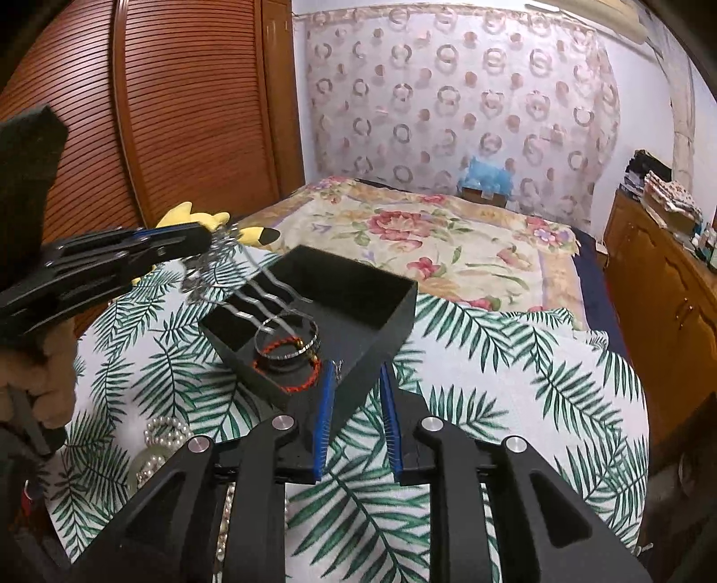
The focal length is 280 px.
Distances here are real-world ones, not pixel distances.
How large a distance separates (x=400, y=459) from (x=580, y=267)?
115.3 cm

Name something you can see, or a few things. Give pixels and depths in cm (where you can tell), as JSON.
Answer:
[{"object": "red braided bracelet", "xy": [291, 367]}, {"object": "palm-leaf cloth", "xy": [515, 385], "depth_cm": 19.6}, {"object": "pearl strand", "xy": [166, 434]}, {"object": "black tray", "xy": [358, 310], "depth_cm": 25.9}, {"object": "dark bangle", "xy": [286, 340]}]

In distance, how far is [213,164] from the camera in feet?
3.044

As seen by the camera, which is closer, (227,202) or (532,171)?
(227,202)

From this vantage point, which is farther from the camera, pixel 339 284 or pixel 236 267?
pixel 236 267

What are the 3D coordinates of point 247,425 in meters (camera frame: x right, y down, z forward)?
(-0.086, 0.095, 0.187)

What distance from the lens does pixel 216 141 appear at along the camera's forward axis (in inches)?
35.07

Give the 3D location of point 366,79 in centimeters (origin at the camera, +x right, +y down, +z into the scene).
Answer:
(6.5, -161.9, 152.6)

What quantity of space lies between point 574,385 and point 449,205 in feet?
3.797

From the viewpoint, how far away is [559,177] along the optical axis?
1337mm

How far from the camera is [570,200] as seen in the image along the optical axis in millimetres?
1376

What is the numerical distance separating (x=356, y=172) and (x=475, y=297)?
5.745ft

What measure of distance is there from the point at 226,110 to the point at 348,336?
1175 millimetres

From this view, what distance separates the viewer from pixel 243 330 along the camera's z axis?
0.237m

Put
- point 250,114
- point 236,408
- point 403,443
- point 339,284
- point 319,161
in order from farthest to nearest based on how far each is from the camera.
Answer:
point 319,161
point 250,114
point 339,284
point 236,408
point 403,443

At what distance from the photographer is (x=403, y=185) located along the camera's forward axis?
1964 mm

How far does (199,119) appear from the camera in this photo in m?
0.768

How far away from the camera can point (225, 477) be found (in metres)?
0.061
